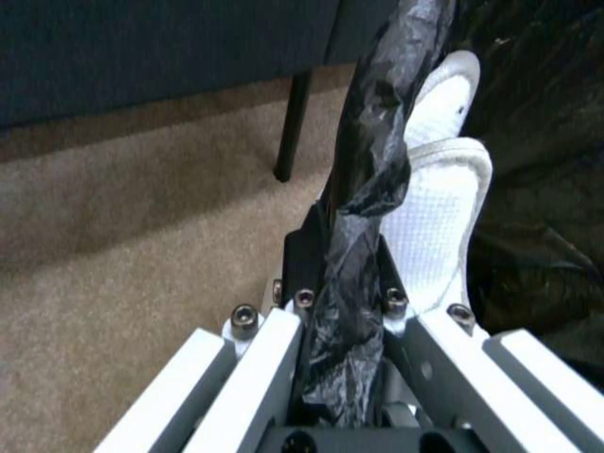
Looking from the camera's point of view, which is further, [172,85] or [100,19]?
[172,85]

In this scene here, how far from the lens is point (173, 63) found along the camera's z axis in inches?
9.27

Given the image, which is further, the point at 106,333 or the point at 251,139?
the point at 251,139

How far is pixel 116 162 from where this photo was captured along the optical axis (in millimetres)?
430

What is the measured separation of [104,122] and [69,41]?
0.290 m

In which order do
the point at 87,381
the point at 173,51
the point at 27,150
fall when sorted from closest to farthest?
the point at 173,51
the point at 87,381
the point at 27,150

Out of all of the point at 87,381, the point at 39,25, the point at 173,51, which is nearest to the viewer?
the point at 39,25

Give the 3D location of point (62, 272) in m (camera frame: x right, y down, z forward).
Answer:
(-0.280, 0.046, 0.361)

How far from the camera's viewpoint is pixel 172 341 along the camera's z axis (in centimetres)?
36.3

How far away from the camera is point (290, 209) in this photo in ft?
1.552

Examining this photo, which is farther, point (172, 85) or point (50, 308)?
point (50, 308)

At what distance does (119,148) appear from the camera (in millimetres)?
439

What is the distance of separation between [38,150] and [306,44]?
1.245ft

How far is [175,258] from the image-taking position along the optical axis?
1.314 ft

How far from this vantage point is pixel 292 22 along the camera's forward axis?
26.0 centimetres

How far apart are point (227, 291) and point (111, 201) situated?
179 millimetres

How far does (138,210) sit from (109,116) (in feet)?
0.428

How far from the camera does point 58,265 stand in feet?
1.189

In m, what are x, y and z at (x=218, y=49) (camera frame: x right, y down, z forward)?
(-0.065, -0.102, 0.244)

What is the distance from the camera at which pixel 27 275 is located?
1.153 feet

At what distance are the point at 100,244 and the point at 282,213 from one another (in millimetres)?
240

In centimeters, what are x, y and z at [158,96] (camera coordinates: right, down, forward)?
(-11.5, -7.6, 25.1)

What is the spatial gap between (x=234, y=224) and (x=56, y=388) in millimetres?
239
